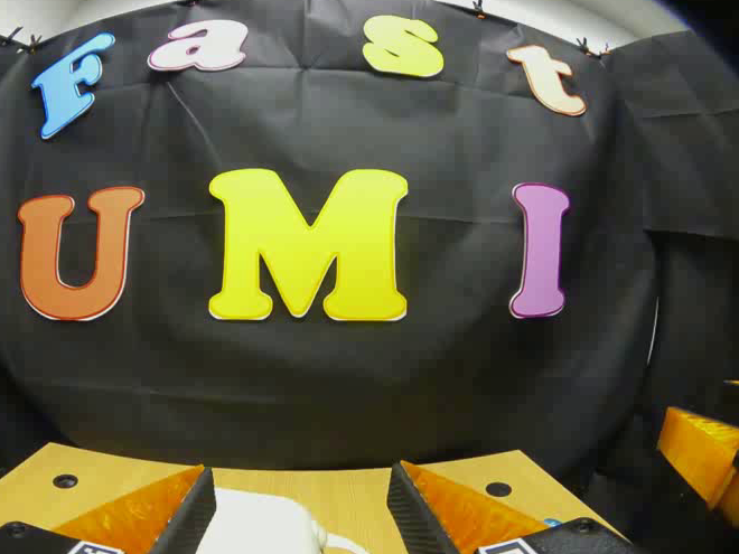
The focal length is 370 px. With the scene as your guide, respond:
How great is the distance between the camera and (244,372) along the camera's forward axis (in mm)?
547

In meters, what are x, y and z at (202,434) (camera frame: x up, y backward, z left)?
(-0.323, -0.531, 0.298)

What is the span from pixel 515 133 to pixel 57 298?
0.99 metres

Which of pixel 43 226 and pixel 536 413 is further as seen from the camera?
pixel 536 413

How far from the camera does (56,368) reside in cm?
45.4

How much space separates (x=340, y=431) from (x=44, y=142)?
3.061 feet

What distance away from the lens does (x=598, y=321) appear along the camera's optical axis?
0.69 meters

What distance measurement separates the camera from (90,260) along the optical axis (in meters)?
0.49

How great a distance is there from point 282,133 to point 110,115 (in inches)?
14.72

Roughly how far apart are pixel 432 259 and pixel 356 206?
166 millimetres

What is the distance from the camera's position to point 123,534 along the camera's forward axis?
0.05 m

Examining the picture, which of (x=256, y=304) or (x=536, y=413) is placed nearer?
(x=256, y=304)

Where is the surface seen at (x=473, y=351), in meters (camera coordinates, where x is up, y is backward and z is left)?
(-0.153, -0.633, -0.198)

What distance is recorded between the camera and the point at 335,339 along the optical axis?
579mm

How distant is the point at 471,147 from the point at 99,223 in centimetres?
72.4

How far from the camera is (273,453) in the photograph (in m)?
0.56

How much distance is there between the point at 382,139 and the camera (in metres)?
0.61

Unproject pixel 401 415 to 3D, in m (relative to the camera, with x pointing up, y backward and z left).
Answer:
(-0.288, -0.611, -0.067)

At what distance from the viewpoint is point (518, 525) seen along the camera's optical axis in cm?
7.5

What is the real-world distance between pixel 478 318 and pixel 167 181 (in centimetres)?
62.8
